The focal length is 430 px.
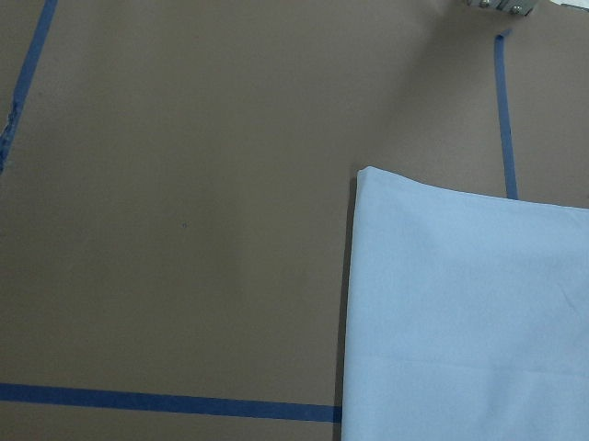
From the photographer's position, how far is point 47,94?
32.4 cm

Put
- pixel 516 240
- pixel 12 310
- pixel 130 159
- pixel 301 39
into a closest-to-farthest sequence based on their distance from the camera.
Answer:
pixel 12 310, pixel 130 159, pixel 516 240, pixel 301 39

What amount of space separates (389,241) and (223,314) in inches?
5.31

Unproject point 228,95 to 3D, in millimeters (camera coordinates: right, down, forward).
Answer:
(-54, -104, 348)

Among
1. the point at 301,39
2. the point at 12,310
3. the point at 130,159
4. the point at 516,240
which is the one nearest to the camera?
the point at 12,310

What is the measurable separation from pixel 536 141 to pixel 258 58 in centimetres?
25.5

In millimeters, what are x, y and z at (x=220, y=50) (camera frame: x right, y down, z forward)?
(-63, -145, 360)

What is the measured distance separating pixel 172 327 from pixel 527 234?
28.4 centimetres

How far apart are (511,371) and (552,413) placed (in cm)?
4.0

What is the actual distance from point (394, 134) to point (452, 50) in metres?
0.113

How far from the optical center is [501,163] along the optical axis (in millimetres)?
366

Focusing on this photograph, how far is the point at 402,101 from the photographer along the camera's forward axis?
37.1 cm

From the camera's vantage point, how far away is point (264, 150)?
0.337 meters

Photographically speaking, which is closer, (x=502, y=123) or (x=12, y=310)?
(x=12, y=310)

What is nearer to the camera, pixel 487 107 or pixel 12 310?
pixel 12 310

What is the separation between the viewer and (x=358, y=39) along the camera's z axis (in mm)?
385

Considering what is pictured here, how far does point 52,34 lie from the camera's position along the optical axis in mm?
341

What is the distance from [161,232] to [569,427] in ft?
1.055

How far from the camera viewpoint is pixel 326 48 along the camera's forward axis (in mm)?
377

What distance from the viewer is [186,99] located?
341 mm

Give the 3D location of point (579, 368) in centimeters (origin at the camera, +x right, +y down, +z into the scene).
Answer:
(21.2, 10.9, 31.8)

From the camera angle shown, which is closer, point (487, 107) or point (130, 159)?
point (130, 159)

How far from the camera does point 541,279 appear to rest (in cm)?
33.6
